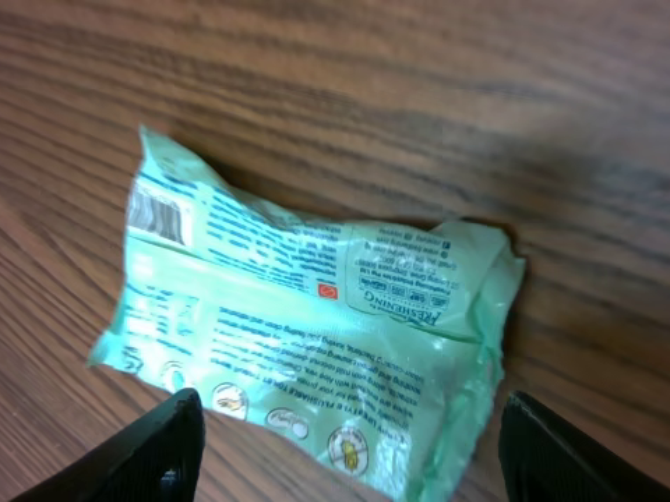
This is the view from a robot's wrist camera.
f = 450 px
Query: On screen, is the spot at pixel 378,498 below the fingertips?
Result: Yes
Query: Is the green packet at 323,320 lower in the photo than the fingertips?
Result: No
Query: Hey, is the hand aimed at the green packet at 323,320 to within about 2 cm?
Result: Yes
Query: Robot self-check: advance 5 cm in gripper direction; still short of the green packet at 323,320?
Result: No
